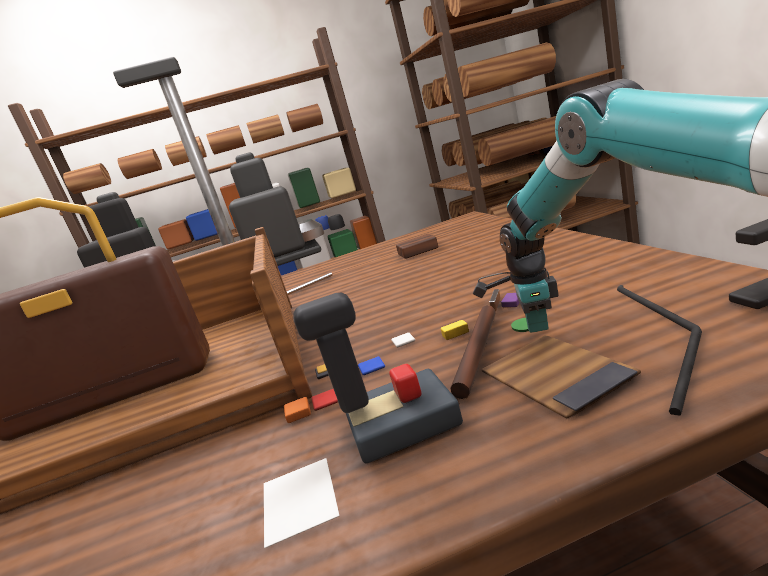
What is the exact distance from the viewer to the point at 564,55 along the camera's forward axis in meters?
3.462

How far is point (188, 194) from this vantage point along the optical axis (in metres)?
3.779

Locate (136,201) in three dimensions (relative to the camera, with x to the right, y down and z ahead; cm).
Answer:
(-197.4, -69.0, 369.6)

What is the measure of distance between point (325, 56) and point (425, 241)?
6.271ft

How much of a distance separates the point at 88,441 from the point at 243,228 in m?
1.433

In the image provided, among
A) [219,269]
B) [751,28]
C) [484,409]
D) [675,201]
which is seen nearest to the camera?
[484,409]

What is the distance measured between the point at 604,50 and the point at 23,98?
409.1cm

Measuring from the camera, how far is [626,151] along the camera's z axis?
0.530m

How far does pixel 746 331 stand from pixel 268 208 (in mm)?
1986

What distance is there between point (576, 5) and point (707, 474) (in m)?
3.193

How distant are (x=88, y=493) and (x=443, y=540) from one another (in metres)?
0.720

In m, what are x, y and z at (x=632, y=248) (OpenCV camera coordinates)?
(0.695, -0.111, 1.297)

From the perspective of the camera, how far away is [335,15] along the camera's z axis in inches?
146.85

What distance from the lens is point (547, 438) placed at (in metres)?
0.691

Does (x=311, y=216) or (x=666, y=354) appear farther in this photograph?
(x=311, y=216)

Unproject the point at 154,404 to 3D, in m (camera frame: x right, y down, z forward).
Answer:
(-0.548, 0.278, 1.107)

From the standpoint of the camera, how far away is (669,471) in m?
0.617

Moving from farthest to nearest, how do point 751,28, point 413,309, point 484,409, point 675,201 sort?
point 675,201 > point 751,28 > point 413,309 > point 484,409

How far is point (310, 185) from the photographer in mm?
3323

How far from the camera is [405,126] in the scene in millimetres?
4082

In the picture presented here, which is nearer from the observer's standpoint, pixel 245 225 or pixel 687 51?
pixel 245 225

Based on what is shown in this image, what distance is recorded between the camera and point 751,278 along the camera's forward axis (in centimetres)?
96.5

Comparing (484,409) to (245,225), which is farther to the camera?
(245,225)
